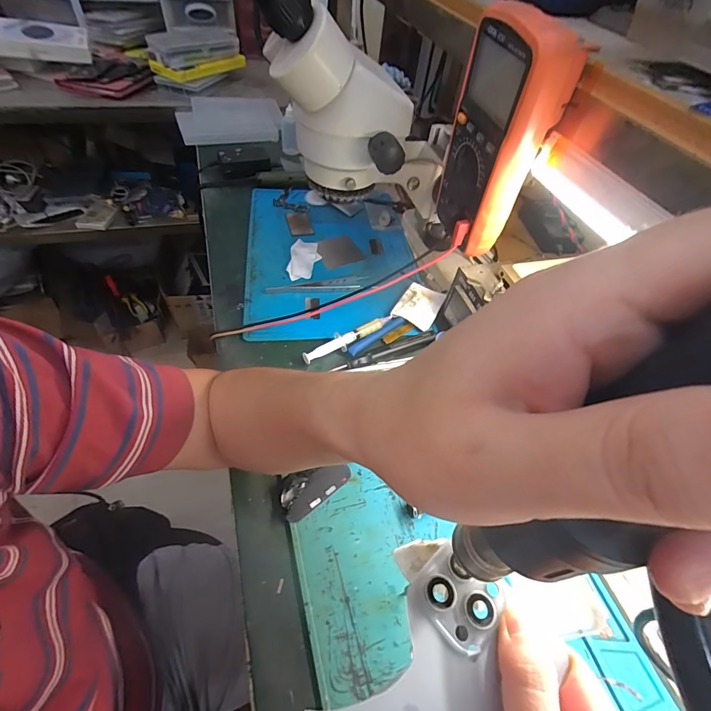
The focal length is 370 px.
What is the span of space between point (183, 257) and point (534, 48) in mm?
1289

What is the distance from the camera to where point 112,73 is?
0.759 metres

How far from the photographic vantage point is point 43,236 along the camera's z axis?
889 mm

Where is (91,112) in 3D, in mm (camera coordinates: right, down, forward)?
(-519, -478, 734)

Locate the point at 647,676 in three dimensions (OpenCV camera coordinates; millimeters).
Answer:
(222, 244, 284)

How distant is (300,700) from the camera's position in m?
0.259

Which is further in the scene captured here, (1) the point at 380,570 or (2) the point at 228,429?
(1) the point at 380,570

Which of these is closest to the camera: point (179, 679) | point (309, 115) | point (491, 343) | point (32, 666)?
point (491, 343)

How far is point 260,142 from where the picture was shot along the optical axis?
2.486ft

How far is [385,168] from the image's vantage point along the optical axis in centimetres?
38.0

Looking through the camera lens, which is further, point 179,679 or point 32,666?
point 179,679

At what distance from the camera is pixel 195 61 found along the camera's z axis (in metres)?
0.796

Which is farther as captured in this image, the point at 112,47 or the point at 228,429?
the point at 112,47

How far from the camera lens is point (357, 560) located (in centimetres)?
31.7

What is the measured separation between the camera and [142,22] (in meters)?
0.851

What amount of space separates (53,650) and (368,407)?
10.42 inches

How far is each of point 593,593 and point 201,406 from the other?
0.361 m

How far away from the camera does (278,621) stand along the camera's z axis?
0.945 feet

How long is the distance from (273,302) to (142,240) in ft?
3.661

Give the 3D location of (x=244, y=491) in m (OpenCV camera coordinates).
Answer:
(-0.102, 0.125, 0.342)

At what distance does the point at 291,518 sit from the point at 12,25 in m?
1.109

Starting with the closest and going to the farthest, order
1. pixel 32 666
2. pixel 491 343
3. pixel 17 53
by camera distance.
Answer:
pixel 491 343
pixel 32 666
pixel 17 53

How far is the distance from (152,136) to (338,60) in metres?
1.012
